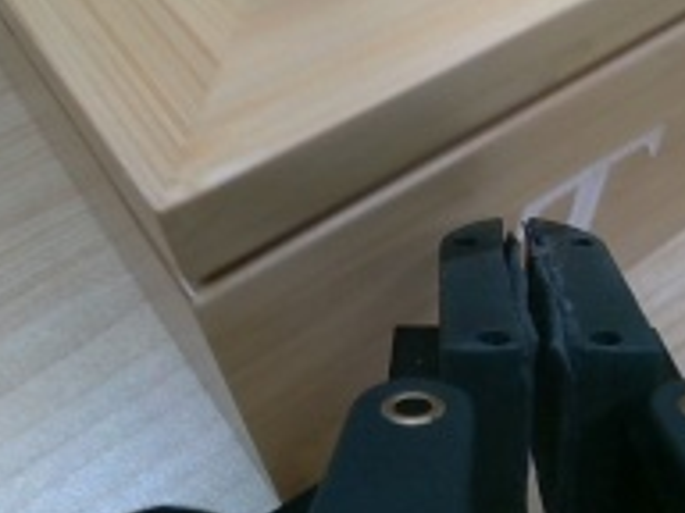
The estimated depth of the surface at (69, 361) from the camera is 6 inches.
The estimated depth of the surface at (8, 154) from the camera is 8 inches.
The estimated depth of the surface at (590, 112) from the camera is 4 inches.
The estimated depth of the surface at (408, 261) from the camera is 4 inches.
